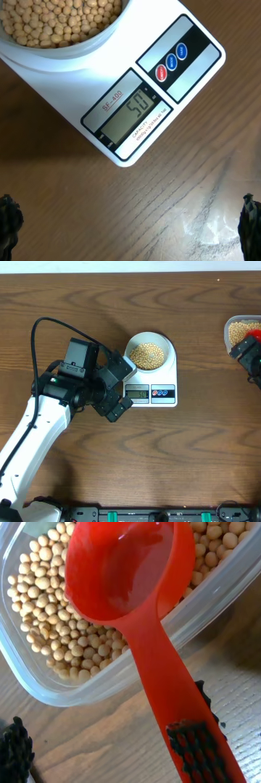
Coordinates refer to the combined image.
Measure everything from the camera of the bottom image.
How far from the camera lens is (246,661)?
0.470ft

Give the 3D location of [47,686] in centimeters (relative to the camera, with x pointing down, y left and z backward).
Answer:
(1.8, 4.4, -12.7)

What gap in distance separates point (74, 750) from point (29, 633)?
4.87 inches

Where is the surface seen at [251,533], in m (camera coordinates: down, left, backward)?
(-0.039, -0.039, -0.074)

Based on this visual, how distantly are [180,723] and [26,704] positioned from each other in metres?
0.205

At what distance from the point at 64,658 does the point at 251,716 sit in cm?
12.0

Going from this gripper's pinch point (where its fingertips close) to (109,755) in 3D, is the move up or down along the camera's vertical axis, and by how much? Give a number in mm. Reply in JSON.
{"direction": "down", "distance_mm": 51}

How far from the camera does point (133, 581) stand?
0.125m

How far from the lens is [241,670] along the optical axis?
0.476 ft

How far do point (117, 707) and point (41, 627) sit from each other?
8.7 centimetres

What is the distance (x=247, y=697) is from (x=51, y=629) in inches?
5.06

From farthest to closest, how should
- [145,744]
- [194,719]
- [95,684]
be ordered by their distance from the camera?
[145,744] > [95,684] > [194,719]

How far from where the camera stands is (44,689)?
4.92 inches

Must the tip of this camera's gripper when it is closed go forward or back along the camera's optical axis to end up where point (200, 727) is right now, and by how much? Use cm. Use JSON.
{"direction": "back", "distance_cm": 1.9}

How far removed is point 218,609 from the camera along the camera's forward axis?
86 mm

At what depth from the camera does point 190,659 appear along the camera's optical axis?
160mm

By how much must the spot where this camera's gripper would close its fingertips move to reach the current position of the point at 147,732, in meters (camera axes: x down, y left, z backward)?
(0.026, -0.010, -0.084)

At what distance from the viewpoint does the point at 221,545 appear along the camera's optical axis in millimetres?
104

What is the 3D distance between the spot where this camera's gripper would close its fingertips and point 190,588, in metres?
0.069

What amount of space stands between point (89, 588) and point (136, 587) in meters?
0.024

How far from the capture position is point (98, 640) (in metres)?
0.136

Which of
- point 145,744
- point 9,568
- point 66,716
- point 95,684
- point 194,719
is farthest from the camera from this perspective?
point 66,716

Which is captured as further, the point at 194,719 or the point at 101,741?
the point at 101,741

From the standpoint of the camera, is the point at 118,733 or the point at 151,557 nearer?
the point at 151,557

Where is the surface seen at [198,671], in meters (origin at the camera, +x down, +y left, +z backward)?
(0.013, -0.046, -0.158)

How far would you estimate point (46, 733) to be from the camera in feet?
0.756

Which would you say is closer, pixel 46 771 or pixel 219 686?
pixel 219 686
